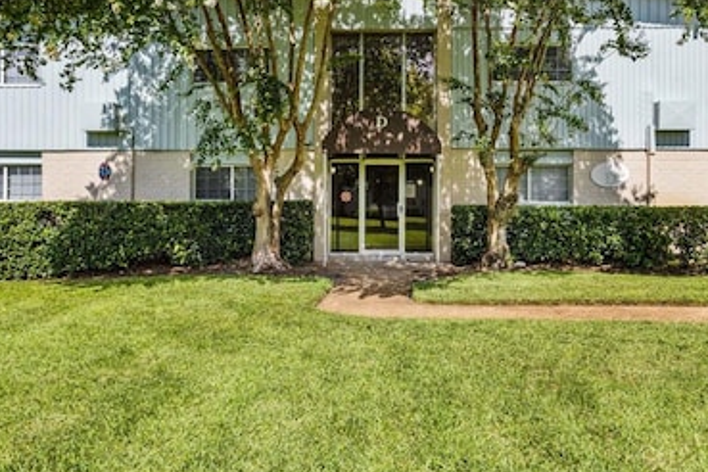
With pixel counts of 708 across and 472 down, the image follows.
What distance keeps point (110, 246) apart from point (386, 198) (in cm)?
623

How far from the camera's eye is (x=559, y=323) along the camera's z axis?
6.96 metres

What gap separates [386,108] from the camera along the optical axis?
13.7 metres

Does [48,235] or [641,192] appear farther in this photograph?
[641,192]

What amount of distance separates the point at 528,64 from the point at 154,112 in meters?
9.20

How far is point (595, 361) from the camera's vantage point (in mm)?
5341

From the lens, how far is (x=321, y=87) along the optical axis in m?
12.6

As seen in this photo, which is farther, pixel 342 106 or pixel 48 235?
pixel 342 106

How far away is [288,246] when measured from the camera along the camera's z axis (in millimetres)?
13104

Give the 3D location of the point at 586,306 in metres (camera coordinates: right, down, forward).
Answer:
(3.30, 1.00, 8.10)

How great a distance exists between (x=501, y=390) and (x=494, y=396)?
0.52 feet

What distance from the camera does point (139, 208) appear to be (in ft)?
39.2

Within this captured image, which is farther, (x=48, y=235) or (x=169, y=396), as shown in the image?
(x=48, y=235)

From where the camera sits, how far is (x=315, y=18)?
12048 millimetres

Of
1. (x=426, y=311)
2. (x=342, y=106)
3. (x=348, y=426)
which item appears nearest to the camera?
(x=348, y=426)

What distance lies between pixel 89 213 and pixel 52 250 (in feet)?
3.13

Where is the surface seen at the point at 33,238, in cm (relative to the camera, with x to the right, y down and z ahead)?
(-617, 7, 1146)

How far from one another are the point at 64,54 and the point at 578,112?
11835 mm

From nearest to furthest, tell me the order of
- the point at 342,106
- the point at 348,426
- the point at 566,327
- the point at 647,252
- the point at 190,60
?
the point at 348,426, the point at 566,327, the point at 190,60, the point at 647,252, the point at 342,106

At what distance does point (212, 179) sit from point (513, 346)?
10448 millimetres

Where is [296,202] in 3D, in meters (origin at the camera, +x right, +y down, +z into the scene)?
(-1.29, -0.75, 13.29)

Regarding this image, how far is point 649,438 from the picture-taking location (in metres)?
3.70

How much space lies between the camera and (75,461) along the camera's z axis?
3573 millimetres
